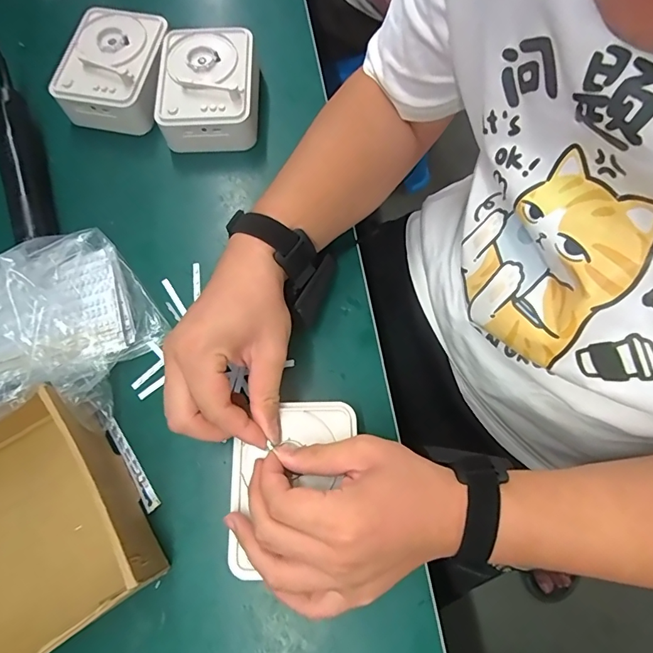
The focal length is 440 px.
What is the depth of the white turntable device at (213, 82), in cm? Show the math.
Edge pixels: (206, 28), (206, 152)
Real size ~ 13.5 cm
Size in the image = 152 - 28 = 124 px
Distance from the camera = focal length * real size / size in the image = 440 * 13.5 / 124 = 47.9 cm
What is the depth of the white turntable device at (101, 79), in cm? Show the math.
Edge pixels: (115, 9), (98, 129)
Real size ~ 13.5 cm
Size in the image = sqrt((115 - 98)**2 + (129 - 9)**2) = 121 px
Distance from the camera = focal length * real size / size in the image = 440 * 13.5 / 121 = 49.1 cm
